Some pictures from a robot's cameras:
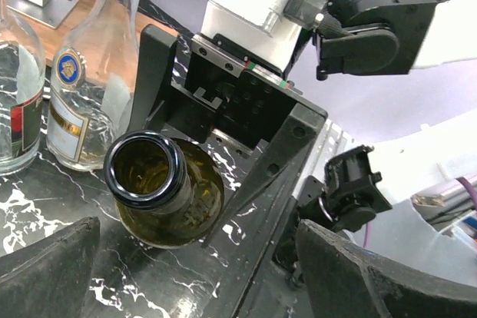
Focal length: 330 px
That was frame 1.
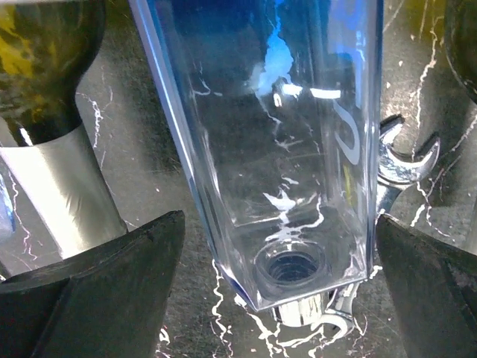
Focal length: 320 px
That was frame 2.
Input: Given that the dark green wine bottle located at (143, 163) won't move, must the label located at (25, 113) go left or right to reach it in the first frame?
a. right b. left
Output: a. right
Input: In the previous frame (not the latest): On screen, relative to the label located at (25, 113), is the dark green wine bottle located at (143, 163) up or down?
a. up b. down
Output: b. down
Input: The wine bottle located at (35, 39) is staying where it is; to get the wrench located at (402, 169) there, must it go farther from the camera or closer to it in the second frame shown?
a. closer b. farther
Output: a. closer
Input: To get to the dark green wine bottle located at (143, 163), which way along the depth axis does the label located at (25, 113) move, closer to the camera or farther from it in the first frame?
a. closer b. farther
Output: a. closer
